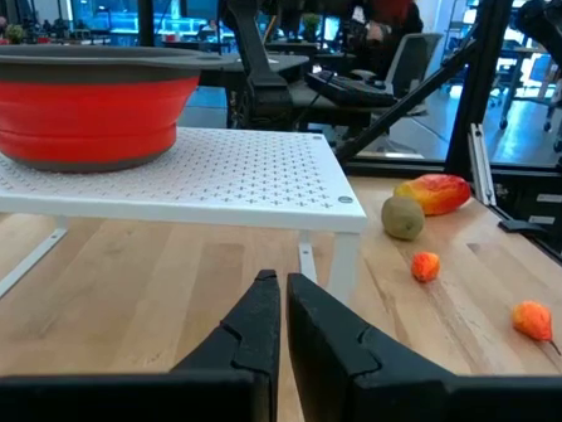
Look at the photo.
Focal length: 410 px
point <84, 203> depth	0.24 m.
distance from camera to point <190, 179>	0.29 m.
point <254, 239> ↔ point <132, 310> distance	0.18 m.
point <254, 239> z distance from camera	0.50 m.
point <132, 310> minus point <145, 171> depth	0.06 m.
